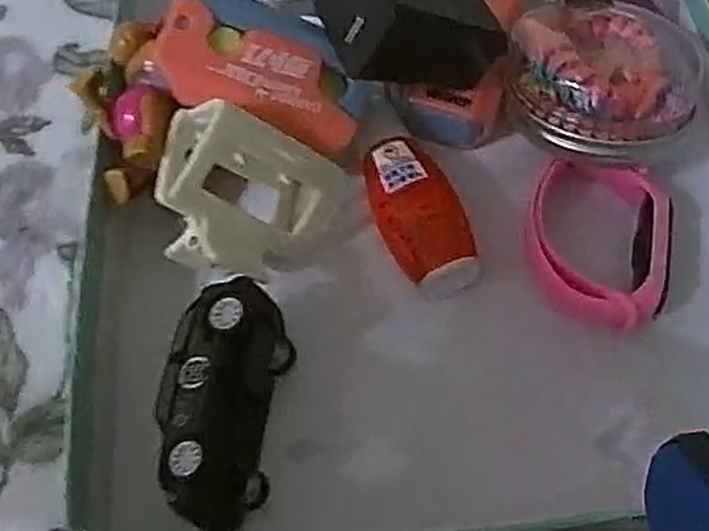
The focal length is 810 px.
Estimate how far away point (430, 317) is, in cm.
25.2
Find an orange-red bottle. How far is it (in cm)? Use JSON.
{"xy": [420, 221], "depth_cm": 24.9}
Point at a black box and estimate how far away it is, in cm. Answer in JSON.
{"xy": [411, 28], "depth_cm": 23.9}
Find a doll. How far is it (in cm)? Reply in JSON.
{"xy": [128, 113], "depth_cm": 26.1}
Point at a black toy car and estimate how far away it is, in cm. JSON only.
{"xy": [220, 409], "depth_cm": 21.3}
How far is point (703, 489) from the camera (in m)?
0.09
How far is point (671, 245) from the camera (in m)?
0.26
